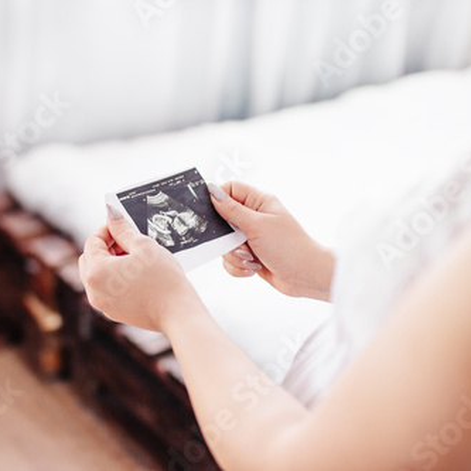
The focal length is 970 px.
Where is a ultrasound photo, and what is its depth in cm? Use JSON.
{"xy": [176, 211], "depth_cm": 84.9}
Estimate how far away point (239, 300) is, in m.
0.986
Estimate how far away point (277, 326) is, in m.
0.945
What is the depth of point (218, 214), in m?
0.856
